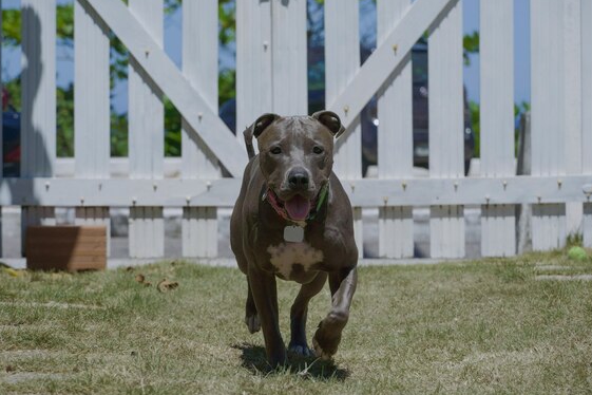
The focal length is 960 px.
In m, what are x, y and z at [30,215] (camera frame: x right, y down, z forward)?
(-2.26, 0.16, 8.18)

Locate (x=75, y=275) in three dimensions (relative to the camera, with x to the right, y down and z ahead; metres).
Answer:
(-1.71, 0.60, 7.46)

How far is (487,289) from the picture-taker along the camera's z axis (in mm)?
6320

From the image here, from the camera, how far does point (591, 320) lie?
516cm

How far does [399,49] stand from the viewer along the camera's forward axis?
26.6 feet

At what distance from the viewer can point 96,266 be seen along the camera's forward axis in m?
7.63

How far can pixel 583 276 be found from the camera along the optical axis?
21.5ft

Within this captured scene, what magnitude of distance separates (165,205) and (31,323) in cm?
301

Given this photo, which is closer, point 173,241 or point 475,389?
point 475,389

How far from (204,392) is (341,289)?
2.80ft

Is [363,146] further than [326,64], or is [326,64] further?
[363,146]

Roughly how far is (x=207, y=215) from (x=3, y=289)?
2.28 metres

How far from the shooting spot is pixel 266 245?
4336 mm

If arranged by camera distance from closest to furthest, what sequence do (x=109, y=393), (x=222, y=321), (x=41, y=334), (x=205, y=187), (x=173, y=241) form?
(x=109, y=393), (x=41, y=334), (x=222, y=321), (x=205, y=187), (x=173, y=241)

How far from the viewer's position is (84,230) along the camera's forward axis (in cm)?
760

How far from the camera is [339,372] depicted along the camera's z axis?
14.1 feet

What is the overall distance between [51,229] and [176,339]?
9.63 feet

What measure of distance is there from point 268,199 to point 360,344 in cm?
114

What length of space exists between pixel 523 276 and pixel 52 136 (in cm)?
412

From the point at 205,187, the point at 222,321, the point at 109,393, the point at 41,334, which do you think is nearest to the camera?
the point at 109,393

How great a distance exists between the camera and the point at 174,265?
7641 mm

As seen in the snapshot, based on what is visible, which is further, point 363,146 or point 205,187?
point 363,146

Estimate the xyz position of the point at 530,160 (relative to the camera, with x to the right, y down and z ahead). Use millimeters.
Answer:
(2094, -335, 8600)
